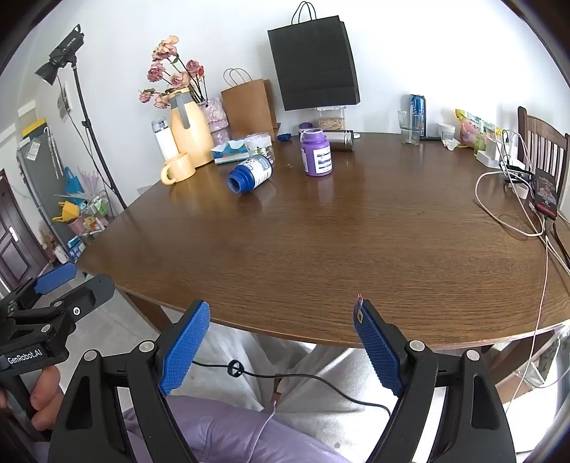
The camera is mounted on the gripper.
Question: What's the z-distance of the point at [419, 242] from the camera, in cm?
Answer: 26.0 cm.

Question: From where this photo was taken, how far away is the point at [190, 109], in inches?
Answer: 23.9 in.

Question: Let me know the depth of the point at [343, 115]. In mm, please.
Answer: 640 mm.

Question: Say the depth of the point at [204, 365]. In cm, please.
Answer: 33.5 cm.

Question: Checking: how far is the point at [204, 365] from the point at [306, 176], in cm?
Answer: 44.2 cm.

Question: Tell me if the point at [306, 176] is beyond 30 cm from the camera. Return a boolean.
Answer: True

